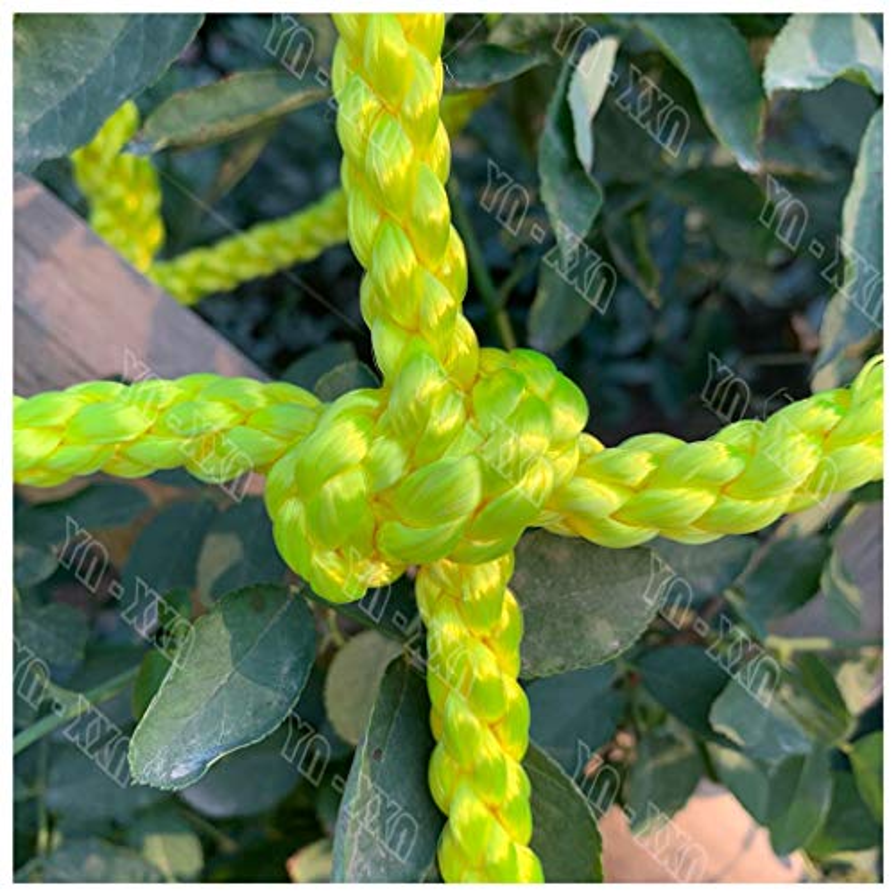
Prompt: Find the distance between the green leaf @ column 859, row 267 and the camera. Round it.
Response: roughly 0.21m

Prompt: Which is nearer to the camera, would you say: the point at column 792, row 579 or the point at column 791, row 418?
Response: the point at column 791, row 418

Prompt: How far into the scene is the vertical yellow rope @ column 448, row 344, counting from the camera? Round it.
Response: roughly 0.18m

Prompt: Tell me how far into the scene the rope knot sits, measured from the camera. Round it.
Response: roughly 0.17m

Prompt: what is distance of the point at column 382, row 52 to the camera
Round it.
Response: roughly 0.17m

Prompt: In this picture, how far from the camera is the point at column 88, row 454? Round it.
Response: roughly 0.18m

